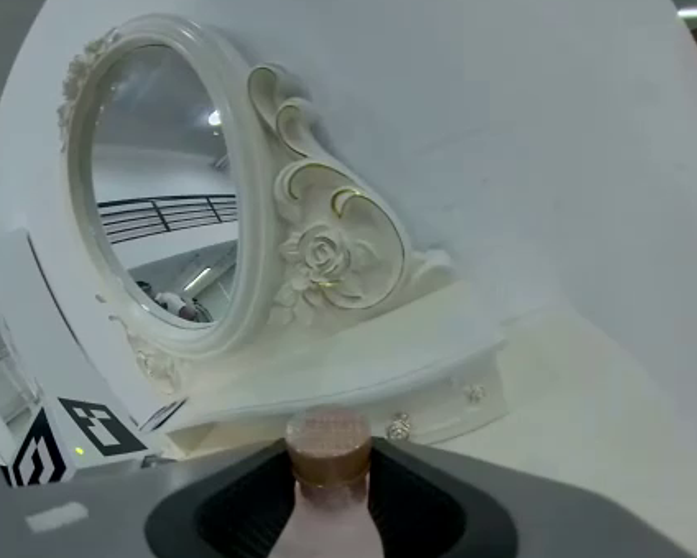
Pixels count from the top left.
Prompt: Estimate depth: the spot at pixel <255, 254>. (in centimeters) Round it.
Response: Maybe 29 cm.

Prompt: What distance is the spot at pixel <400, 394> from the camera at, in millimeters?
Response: I'd say 167 mm.

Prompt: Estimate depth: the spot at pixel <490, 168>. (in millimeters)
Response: The spot at pixel <490, 168> sits about 224 mm away.

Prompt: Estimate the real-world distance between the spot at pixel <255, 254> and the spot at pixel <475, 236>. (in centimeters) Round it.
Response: Around 25 cm, point to point.

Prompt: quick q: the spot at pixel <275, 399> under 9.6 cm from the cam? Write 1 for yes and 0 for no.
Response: 0

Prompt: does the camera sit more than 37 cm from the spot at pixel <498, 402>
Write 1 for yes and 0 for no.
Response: 0

